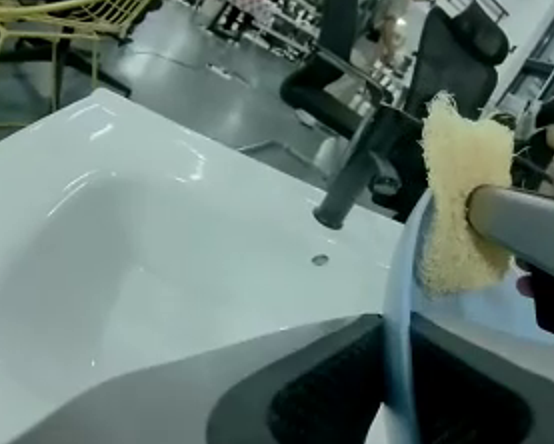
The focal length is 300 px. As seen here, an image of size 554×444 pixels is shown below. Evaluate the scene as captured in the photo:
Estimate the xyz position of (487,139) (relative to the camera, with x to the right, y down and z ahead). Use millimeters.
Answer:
(104, -40, 124)

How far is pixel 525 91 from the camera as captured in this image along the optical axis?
363.7 cm

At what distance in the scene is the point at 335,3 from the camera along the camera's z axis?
106.1 centimetres

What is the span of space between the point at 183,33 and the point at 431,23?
3.021m

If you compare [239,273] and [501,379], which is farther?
[239,273]

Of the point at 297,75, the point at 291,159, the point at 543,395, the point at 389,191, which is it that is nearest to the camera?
the point at 543,395

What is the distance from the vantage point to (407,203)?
86.5cm

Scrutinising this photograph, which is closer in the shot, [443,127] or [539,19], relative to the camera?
[443,127]

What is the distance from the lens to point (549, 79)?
10.357 feet

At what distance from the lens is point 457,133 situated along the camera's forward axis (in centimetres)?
12.6

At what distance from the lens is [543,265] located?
9.4 cm

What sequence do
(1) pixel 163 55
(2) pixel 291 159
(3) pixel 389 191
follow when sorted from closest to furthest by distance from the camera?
1. (3) pixel 389 191
2. (2) pixel 291 159
3. (1) pixel 163 55

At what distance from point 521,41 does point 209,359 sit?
6335 mm

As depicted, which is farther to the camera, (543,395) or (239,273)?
(239,273)

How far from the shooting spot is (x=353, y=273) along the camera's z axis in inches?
15.71

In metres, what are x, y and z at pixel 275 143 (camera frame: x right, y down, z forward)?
(-0.024, -0.456, 1.774)

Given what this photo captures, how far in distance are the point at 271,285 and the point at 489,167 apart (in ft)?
0.983

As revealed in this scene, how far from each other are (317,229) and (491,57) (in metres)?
1.088

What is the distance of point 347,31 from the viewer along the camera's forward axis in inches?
50.00

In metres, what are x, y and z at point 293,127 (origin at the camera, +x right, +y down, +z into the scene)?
(0.098, -0.714, 2.264)

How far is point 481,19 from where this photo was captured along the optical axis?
76.5 centimetres

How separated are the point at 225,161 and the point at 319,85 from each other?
117.4cm

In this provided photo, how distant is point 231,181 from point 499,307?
32.5cm
